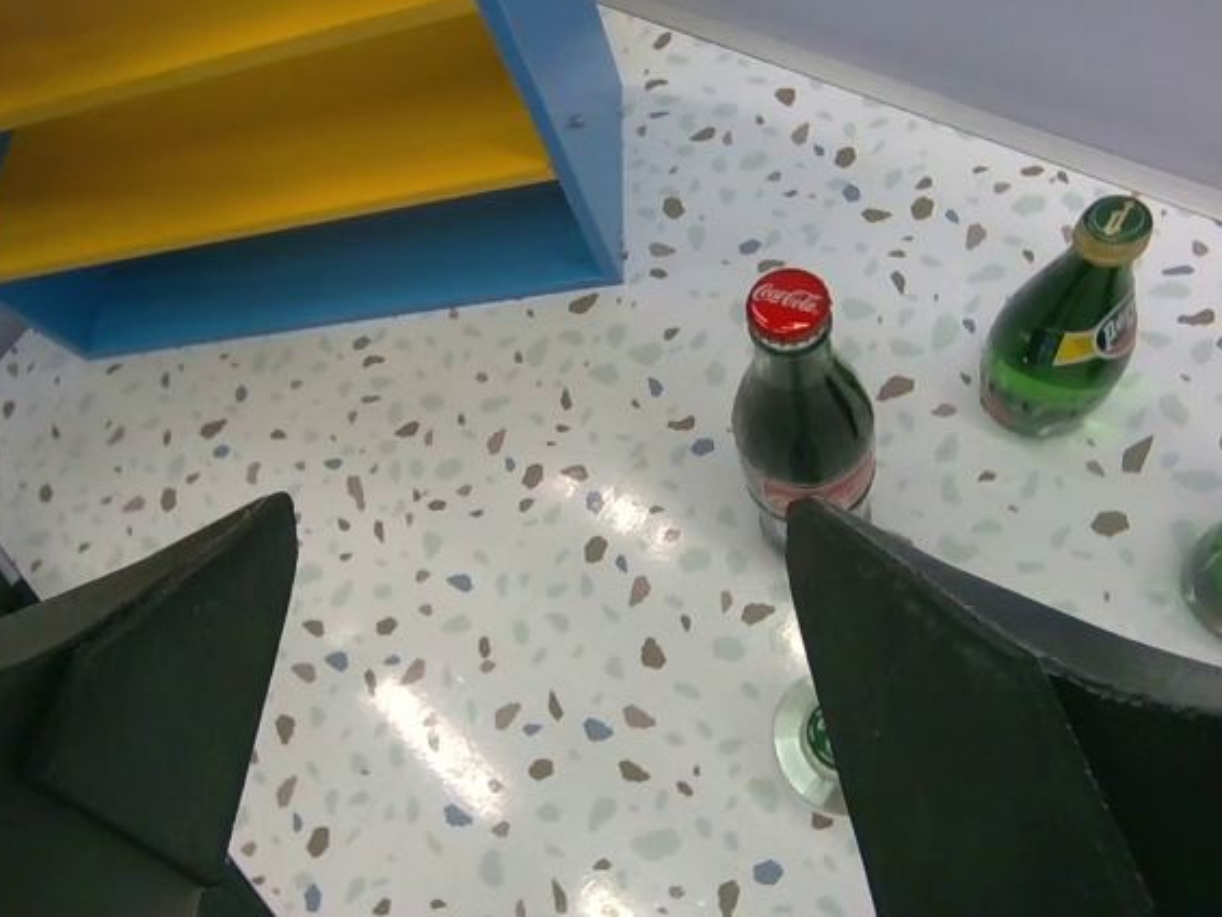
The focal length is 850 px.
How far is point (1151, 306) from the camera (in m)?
0.52
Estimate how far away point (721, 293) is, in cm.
61.3
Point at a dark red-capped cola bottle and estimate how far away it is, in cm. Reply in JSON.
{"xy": [801, 414], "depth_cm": 33.3}
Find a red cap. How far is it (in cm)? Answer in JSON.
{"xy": [786, 306], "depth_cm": 28.0}
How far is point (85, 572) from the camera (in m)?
0.69
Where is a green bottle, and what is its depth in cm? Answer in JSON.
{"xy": [1060, 342], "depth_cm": 41.4}
